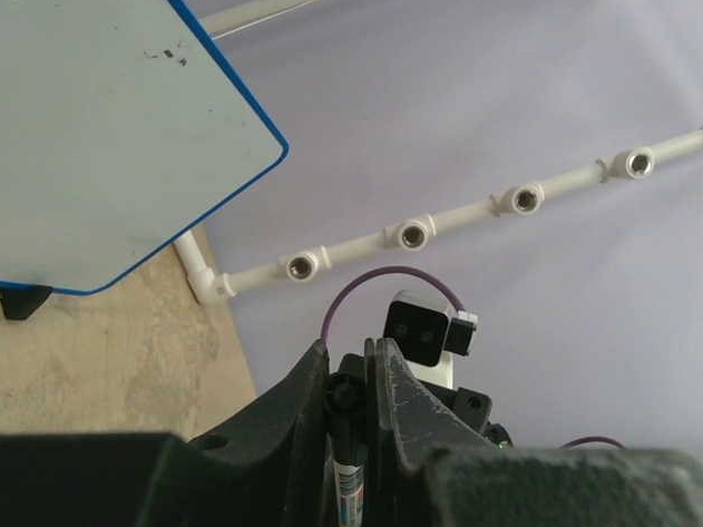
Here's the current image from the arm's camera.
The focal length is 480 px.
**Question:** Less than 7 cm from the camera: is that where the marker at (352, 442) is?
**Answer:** No.

